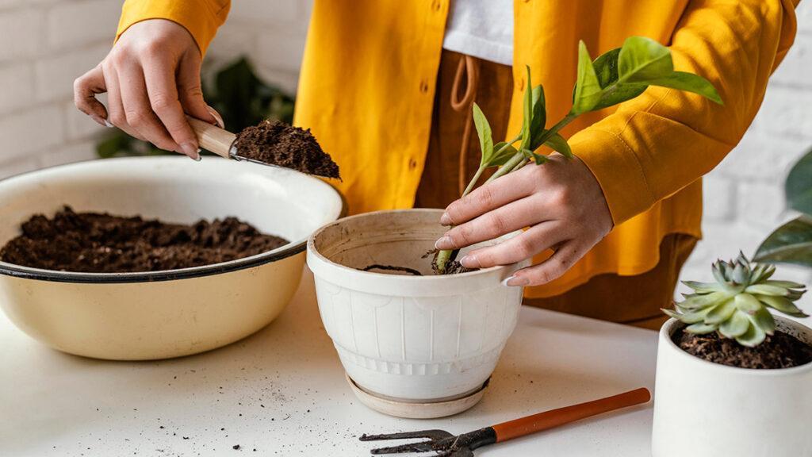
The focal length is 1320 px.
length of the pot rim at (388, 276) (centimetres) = 18
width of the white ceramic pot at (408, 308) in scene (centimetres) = 18
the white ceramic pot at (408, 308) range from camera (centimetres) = 107
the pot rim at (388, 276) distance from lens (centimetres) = 106
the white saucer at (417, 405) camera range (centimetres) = 113
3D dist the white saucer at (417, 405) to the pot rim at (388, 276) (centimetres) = 13
